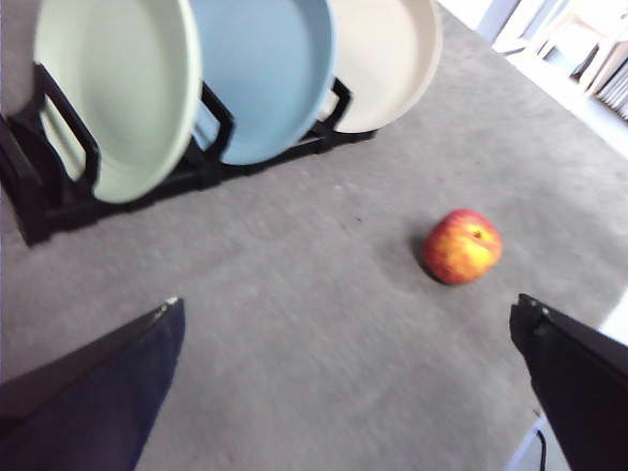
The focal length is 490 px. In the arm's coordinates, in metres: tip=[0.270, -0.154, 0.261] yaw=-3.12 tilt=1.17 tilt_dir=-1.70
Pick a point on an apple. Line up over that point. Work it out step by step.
Apple: pixel (464, 247)
Spot straight below the gripper: below the picture
Gap right in the picture ≈ 0.186 m
Gap up in the picture ≈ 0.235 m
Picture right, in the arm's axes = (cos(yaw), sin(yaw)) = (cos(-3.12), sin(-3.12)) = (-1.000, -0.022)
Picture up, in the arm's axes = (-sin(yaw), cos(yaw)) = (0.022, -1.000)
Move = gap right * picture right + gap up * picture up = 0.186 * (-1.000, -0.022) + 0.235 * (0.022, -1.000) = (-0.181, -0.239) m
New position = tip + move = (0.270, -0.154) + (-0.181, -0.239) = (0.089, -0.393) m
Distance to move = sqrt((-0.181)^2 + (-0.239)^2) = 0.300 m
Lined up before moving (within 0.02 m)? 0.300 >= 0.02, so no
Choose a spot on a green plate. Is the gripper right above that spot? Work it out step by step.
Green plate: pixel (117, 68)
Spot straight below the gripper: below the picture
Gap right in the picture ≈ -0.152 m
Gap up in the picture ≈ 0.296 m
Picture right, in the arm's axes = (cos(yaw), sin(yaw)) = (cos(-3.12), sin(-3.12)) = (-1.000, -0.022)
Picture up, in the arm's axes = (-sin(yaw), cos(yaw)) = (0.022, -1.000)
Move = gap right * picture right + gap up * picture up = -0.152 * (-1.000, -0.022) + 0.296 * (0.022, -1.000) = (0.159, -0.293) m
New position = tip + move = (0.270, -0.154) + (0.159, -0.293) = (0.429, -0.447) m
Distance to move = sqrt(0.159^2 + (-0.293)^2) = 0.333 m
Lined up (within 0.02 m)? 0.333 >= 0.02, so no
